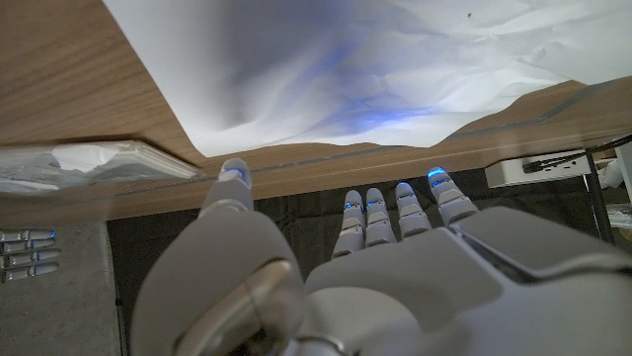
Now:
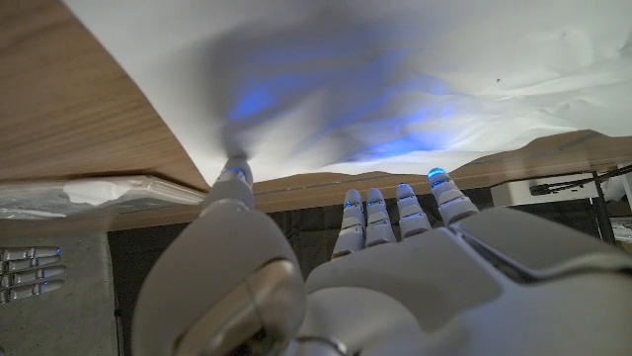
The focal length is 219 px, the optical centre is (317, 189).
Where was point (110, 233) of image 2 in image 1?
[109, 223]
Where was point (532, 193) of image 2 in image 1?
[525, 171]
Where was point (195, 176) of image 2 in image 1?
[184, 145]
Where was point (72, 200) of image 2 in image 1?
[62, 167]
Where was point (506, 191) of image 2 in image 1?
[499, 170]
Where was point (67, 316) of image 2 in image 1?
[69, 305]
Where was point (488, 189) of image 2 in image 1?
[482, 170]
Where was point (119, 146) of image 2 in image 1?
[103, 101]
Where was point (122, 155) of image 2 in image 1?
[108, 114]
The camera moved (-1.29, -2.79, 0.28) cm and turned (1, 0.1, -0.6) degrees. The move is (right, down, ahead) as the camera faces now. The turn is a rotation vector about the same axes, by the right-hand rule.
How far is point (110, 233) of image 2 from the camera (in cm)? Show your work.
Same point in image 1: (109, 223)
Lens distortion: small
Corrected for the turn = (109, 223) rotated by (-1, -0.1, 0.6) degrees = (107, 225)
Shift in y = 225 - 233 = -8 px, too small to triangulate
Estimated depth ~ 89.7 cm
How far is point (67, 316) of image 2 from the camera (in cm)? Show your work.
Same point in image 1: (69, 305)
Lens distortion: small, but non-square pixels can throw off triangulation
Estimated depth ~ 76.4 cm
